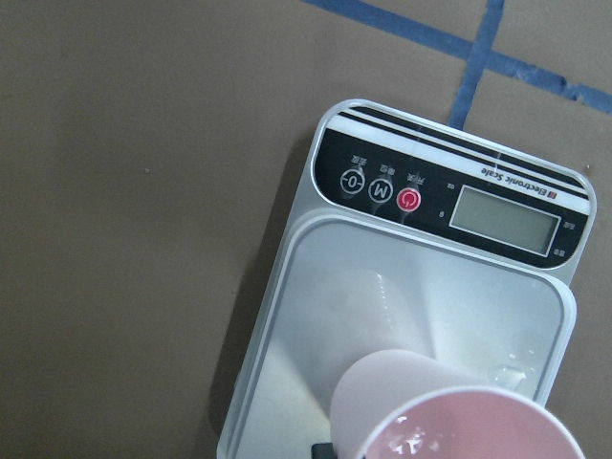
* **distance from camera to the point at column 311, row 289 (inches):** 8.2
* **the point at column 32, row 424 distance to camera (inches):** 9.4
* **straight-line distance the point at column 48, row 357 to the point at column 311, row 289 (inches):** 5.8
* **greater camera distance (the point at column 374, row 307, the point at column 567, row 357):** point at column 567, row 357
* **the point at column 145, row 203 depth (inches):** 9.0
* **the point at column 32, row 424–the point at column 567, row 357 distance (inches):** 11.8
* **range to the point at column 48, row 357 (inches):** 9.2
